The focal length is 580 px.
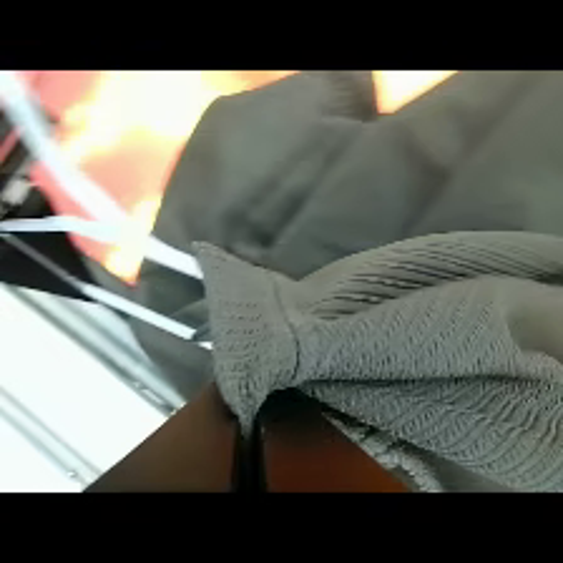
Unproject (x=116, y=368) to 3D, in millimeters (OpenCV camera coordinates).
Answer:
(-118, 52, 533)

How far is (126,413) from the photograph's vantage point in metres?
0.526

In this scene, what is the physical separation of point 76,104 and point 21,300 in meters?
0.198

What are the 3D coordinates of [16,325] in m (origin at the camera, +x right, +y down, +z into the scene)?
(-0.226, 0.013, 0.570)

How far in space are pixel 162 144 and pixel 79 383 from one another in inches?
9.25

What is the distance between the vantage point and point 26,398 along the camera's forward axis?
1.833ft

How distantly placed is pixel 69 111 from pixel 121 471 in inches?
19.55

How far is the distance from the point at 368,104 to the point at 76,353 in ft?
1.117

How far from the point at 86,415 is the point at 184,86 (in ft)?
1.035

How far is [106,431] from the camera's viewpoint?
53.2 centimetres

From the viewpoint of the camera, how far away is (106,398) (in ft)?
1.751

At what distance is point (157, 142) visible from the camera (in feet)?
1.719

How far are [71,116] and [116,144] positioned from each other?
6.0cm

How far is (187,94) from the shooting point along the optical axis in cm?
51.8

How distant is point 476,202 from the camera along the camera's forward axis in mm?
420

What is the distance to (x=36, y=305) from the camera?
22.18 inches

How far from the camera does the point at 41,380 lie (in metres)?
0.557

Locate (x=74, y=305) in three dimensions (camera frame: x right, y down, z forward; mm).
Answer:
(-163, -7, 551)
